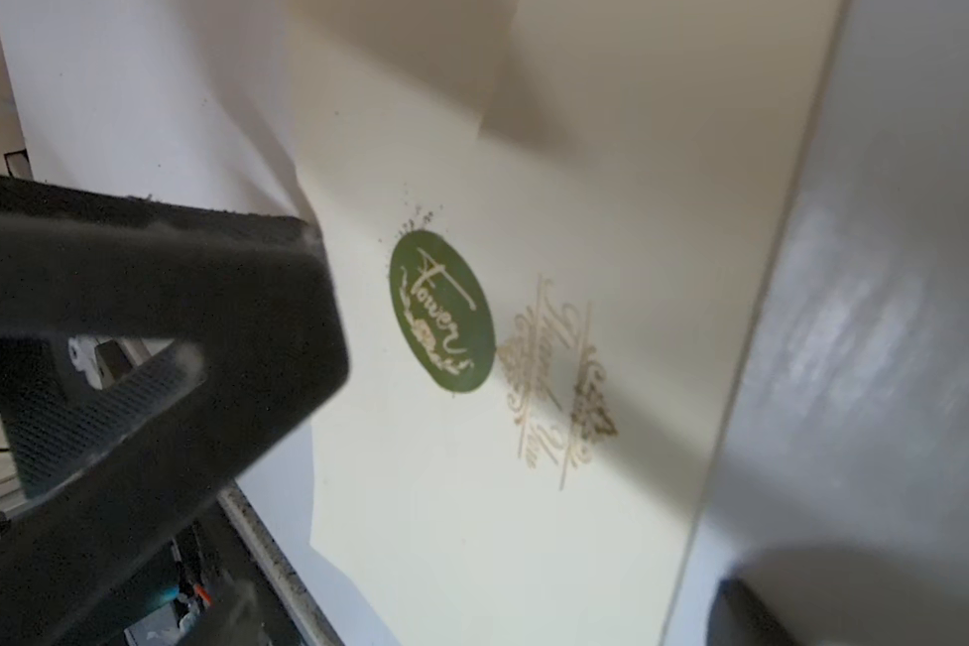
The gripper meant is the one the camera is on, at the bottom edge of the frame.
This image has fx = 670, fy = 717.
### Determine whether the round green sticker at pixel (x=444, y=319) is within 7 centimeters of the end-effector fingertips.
Yes.

